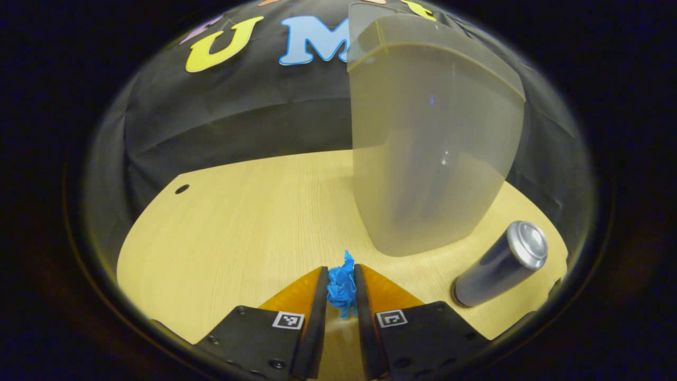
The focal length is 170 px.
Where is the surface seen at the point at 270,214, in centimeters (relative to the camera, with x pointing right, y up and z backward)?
(-12.9, -4.5, -30.5)

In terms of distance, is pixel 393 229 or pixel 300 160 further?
pixel 300 160

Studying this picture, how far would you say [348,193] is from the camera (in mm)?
359

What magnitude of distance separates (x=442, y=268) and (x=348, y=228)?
166mm

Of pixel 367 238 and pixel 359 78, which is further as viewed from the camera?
pixel 367 238

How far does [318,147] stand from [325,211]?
16.59 inches

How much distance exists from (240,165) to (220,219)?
0.31 metres

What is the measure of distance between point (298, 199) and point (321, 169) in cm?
15.0

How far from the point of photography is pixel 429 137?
0.10 metres

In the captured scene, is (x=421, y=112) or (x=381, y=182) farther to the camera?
(x=381, y=182)

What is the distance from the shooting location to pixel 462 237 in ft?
0.70

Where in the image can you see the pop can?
(500, 264)

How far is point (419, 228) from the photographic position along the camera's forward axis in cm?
16.9

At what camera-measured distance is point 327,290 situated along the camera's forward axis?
0.10 m

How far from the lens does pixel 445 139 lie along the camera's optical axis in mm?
99

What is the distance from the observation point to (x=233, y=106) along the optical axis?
18.41 inches

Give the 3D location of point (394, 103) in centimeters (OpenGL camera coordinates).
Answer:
(4.1, 7.4, -10.2)

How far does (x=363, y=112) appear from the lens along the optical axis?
0.19 m

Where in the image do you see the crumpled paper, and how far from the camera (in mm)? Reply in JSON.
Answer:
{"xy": [342, 286], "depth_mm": 105}
